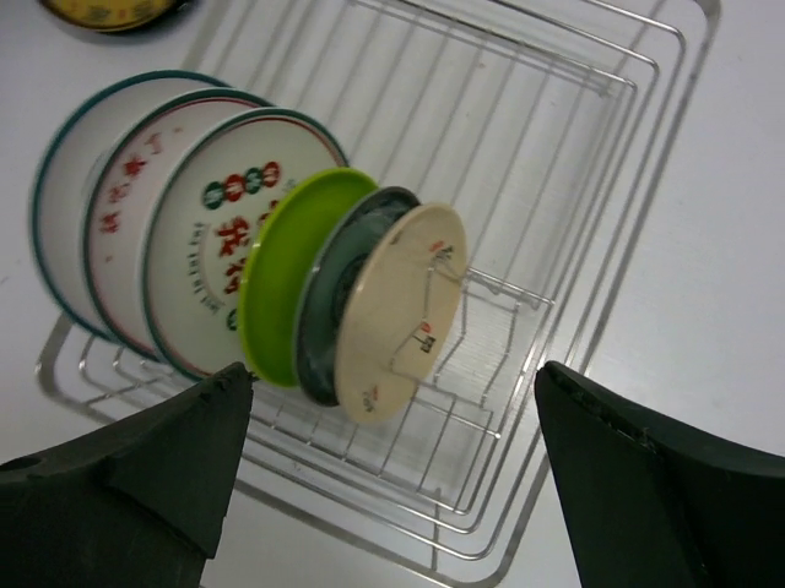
**For horizontal centring in the photo, must the rack at pixel <530, 115> travel left or right?**
Left

**Horizontal direction for moving the green plate at pixel <290, 239> to the rack at pixel <530, 115>? (left/right)**
Right

**In the image, should the green plate at pixel <290, 239> move up or down to reach the rack at pixel <530, 115>?**
Up

**The blue plate at pixel <366, 223> stays put; if you carried the rack at pixel <530, 115> there, would you move it right or left across the image?**
Left

